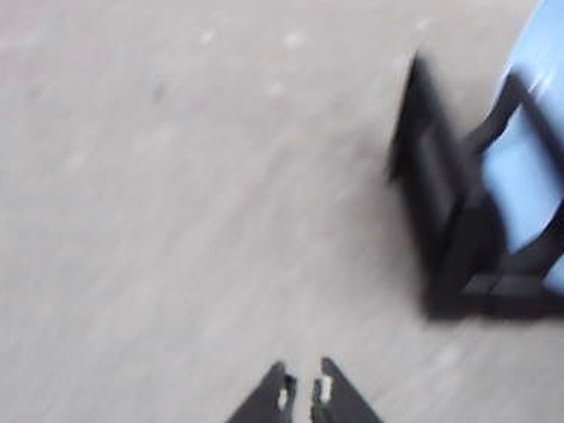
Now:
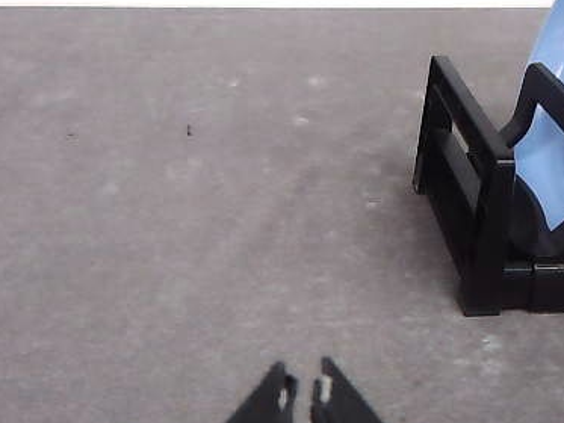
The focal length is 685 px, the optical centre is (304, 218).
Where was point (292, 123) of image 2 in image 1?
[267, 89]
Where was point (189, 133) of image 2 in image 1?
[160, 97]
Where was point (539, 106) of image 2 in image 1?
[517, 109]
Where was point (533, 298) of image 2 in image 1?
[492, 309]
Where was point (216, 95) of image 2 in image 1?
[190, 51]
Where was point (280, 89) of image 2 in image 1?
[256, 48]
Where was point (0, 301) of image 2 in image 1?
out of view
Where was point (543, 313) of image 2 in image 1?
[501, 323]
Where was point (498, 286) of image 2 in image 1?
[460, 298]
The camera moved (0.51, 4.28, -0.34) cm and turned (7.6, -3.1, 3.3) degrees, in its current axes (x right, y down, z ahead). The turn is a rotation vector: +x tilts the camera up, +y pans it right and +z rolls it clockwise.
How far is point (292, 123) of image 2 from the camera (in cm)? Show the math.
In image 1: (267, 89)
Lens distortion: small
Corrected for the turn = (267, 89) rotated by (-7.6, 3.1, -3.3) degrees = (300, 183)
Parallax in y = 183 - 123 = 60 px
Pixels from centre = 183 - 218 = -35 px
Depth = (focal length * move down - pixels from centre * move ahead) / parallax = (685 * 4.28 - (-35) * (-0.34)) / 60 = (2931.8 - 11.9) / 60 = 2919.9 / 60 = 48.7 cm
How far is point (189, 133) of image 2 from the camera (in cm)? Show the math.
In image 1: (160, 97)
Lens distortion: small
Corrected for the turn = (160, 97) rotated by (-7.6, 3.1, -3.3) degrees = (196, 197)
Parallax in y = 197 - 133 = 64 px
Pixels from centre = 197 - 218 = -21 px
Depth = (focal length * move down - pixels from centre * move ahead) / parallax = (685 * 4.28 - (-21) * (-0.34)) / 64 = (2931.8 - 7.14) / 64 = 2924.66 / 64 = 45.7 cm
